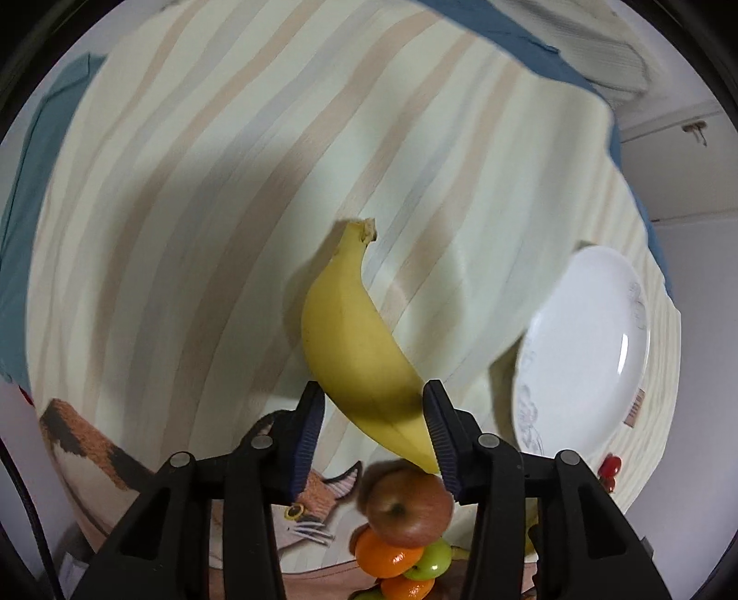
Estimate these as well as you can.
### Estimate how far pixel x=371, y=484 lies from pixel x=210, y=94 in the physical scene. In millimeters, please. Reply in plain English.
Pixel x=210, y=94 and pixel x=371, y=484 are 285 mm apart.

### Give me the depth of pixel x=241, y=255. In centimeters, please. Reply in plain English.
Seen from the camera, pixel x=241, y=255 lies at a depth of 13.7 cm.

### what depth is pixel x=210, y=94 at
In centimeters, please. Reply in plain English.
In camera coordinates, pixel x=210, y=94 has a depth of 11.8 cm.

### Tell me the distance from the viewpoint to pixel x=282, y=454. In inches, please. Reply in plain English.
Pixel x=282, y=454 sits 2.6 in from the camera.

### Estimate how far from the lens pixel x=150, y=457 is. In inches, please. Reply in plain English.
The estimated depth of pixel x=150, y=457 from the camera is 4.8 in.

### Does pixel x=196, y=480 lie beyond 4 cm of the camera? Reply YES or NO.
YES

